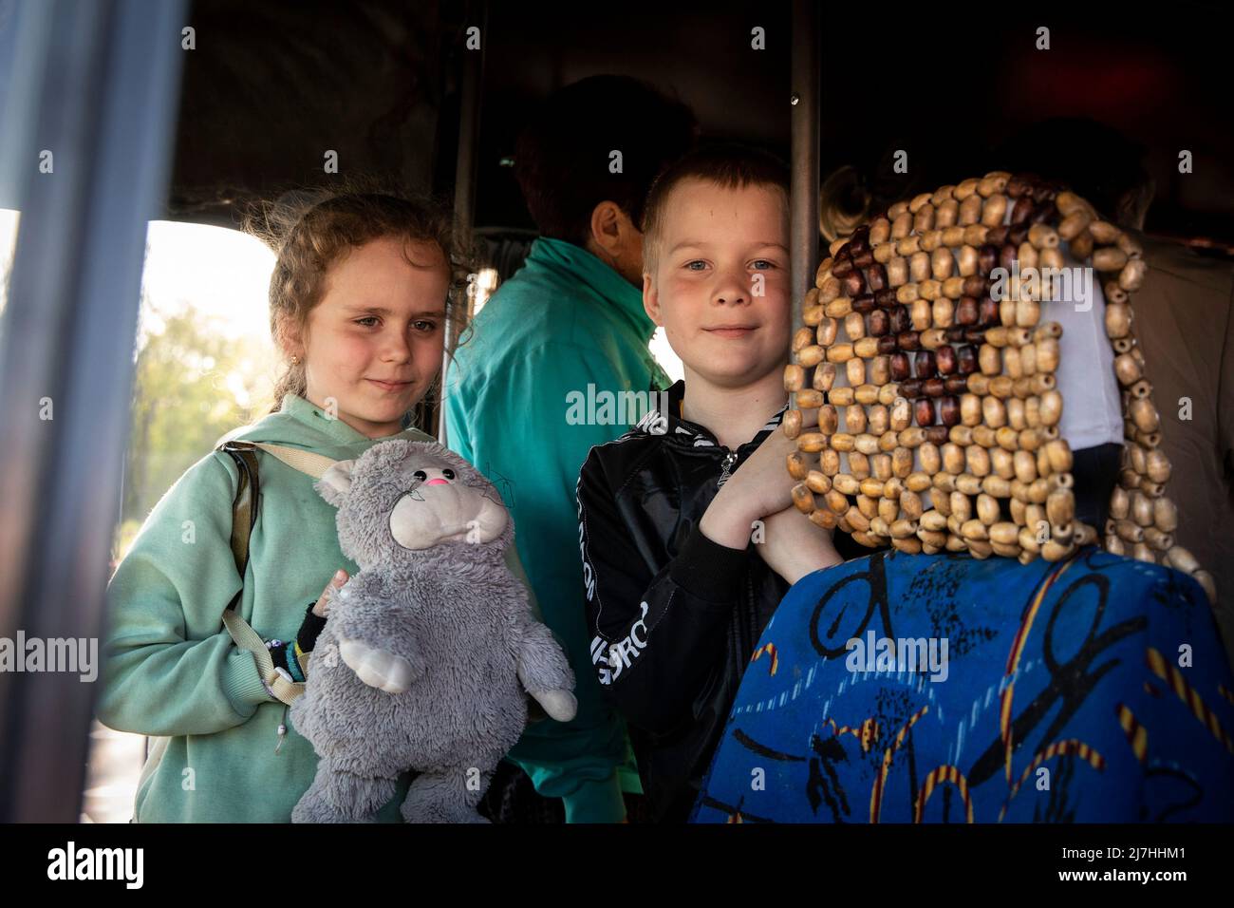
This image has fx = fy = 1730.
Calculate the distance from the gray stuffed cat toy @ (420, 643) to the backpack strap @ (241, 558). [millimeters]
240mm
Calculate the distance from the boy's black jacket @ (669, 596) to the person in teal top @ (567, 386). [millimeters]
456mm
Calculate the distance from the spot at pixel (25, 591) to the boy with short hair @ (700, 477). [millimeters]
660mm
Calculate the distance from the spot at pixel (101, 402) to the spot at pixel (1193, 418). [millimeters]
1214mm
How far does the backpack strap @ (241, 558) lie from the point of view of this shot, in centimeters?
169.2cm
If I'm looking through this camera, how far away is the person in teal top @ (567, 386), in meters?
2.018m
